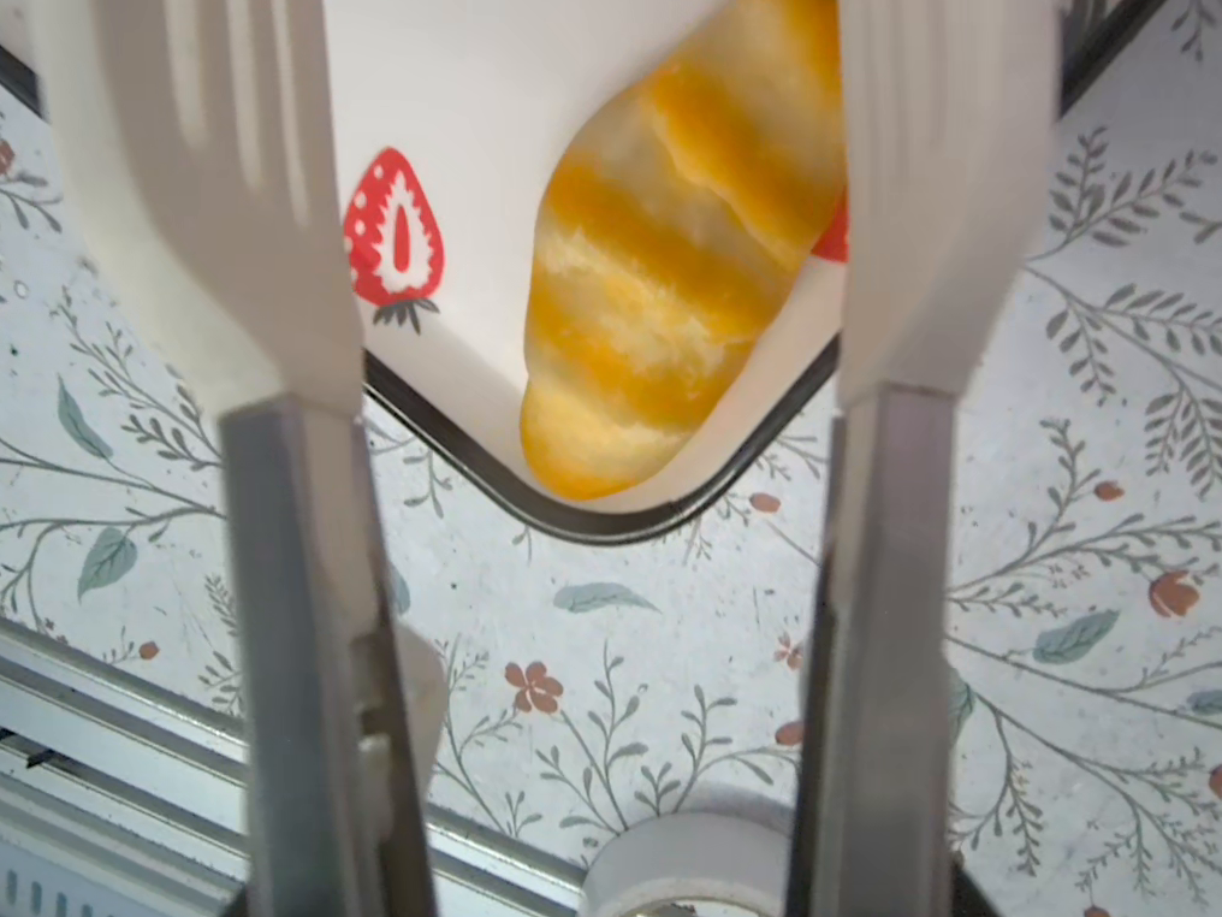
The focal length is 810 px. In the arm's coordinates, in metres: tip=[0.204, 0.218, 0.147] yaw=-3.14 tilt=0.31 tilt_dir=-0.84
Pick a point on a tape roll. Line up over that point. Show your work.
Tape roll: pixel (672, 859)
Going straight down, the gripper lands at: (699, 444)
Gap right in the image: about -0.005 m
Gap up in the image: about -0.126 m
Image right, in the arm's axes = (cos(yaw), sin(yaw)) = (cos(-3.14), sin(-3.14)) = (-1.000, -0.002)
Image up, in the arm's axes = (-sin(yaw), cos(yaw)) = (0.002, -1.000)
Move = gap right * image right + gap up * image up = -0.005 * (-1.000, -0.002) + (-0.126) * (0.002, -1.000) = (0.005, 0.126) m
Goal = tip + move = (0.204, 0.218) + (0.005, 0.126) = (0.209, 0.344) m
Distance to move = sqrt(0.005^2 + 0.126^2) = 0.126 m
Lined up already (within 0.02 m)? 0.126 >= 0.02, so no
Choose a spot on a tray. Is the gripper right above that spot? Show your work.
Tray: pixel (468, 15)
Going straight down, the gripper lands at: (699, 444)
Gap right in the image: about -0.061 m
Gap up in the image: about 0.098 m
Image right, in the arm's axes = (cos(yaw), sin(yaw)) = (cos(-3.14), sin(-3.14)) = (-1.000, -0.002)
Image up, in the arm's axes = (-sin(yaw), cos(yaw)) = (0.002, -1.000)
Move = gap right * image right + gap up * image up = -0.061 * (-1.000, -0.002) + 0.098 * (0.002, -1.000) = (0.061, -0.098) m
Goal = tip + move = (0.204, 0.218) + (0.061, -0.098) = (0.265, 0.120) m
Distance to move = sqrt(0.061^2 + (-0.098)^2) = 0.115 m
Lined up (within 0.02 m)? 0.115 >= 0.02, so no
